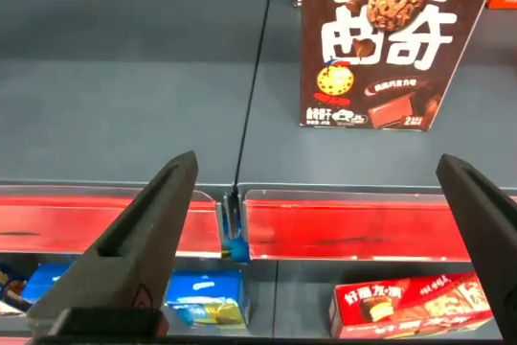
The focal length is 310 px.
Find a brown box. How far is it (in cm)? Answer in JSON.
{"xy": [382, 48], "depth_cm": 20.3}
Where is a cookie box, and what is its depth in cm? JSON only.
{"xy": [423, 306], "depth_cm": 48.2}
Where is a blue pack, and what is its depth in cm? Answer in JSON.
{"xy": [208, 301], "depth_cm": 48.0}
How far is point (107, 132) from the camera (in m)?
0.24
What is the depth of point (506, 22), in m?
0.35
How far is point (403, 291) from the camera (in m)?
0.49
